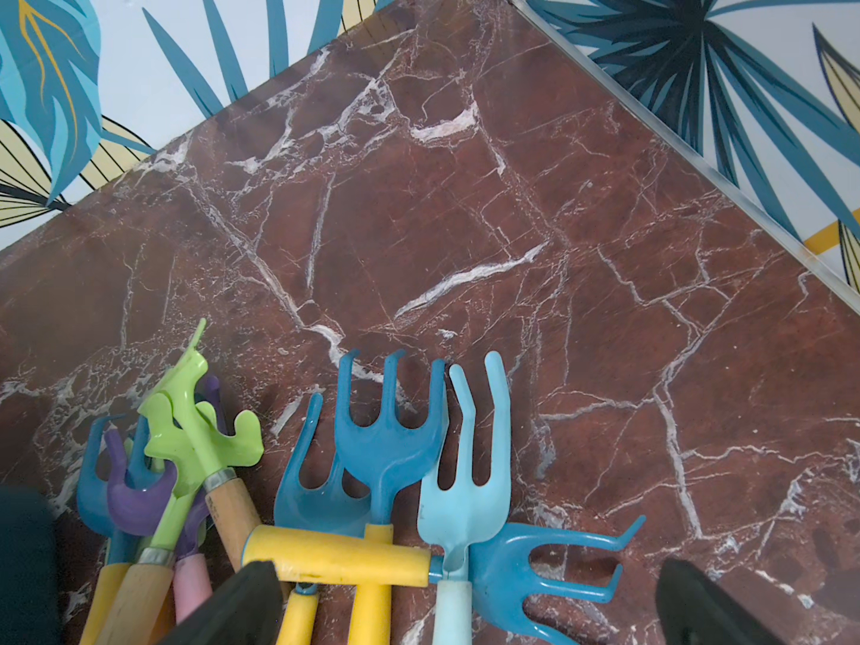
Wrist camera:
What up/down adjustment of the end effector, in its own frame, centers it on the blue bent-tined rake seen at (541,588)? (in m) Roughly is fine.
Down: 0.12 metres.

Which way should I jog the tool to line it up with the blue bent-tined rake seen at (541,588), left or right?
Right.

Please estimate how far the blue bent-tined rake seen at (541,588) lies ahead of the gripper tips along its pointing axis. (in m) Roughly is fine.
0.08 metres.

